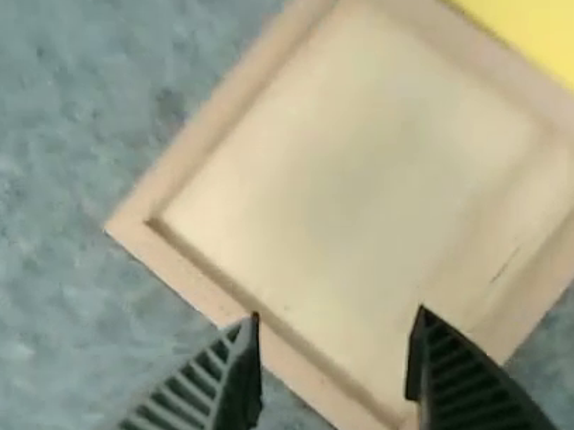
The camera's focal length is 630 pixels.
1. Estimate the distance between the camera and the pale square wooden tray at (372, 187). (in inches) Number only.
8
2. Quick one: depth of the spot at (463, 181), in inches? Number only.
7
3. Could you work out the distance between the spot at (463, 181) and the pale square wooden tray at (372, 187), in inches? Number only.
1
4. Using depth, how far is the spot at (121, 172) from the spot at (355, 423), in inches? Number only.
4
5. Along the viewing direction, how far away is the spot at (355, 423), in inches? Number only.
7
